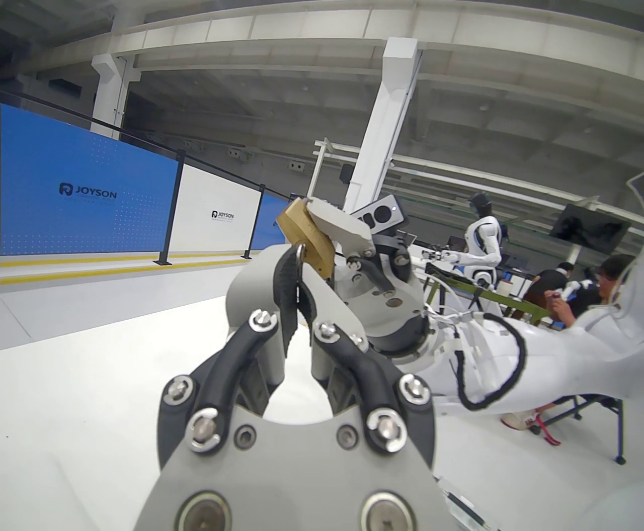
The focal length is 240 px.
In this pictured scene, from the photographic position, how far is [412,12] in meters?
5.10

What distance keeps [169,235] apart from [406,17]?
7225mm

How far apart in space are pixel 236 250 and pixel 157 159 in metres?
1.65

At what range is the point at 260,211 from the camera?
3675mm

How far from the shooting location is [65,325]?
1205 millimetres

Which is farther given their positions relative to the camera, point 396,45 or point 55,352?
point 396,45

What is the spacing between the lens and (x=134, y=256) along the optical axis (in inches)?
86.42

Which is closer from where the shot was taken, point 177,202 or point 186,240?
point 177,202

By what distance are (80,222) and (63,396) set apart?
205.1 cm

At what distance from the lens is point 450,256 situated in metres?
2.18

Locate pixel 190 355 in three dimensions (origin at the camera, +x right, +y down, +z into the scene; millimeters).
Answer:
(-210, 161, 439)

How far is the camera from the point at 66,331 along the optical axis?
1163 mm

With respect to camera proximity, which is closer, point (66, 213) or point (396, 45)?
point (66, 213)

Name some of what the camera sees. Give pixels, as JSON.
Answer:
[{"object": "padlock", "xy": [304, 232]}, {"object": "small silver key", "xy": [301, 252]}]

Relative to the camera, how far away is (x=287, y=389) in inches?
16.95

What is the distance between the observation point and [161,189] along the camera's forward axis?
7.218ft

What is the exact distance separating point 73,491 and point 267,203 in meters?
3.81

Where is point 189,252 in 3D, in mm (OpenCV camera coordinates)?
(-1330, -190, 2774)
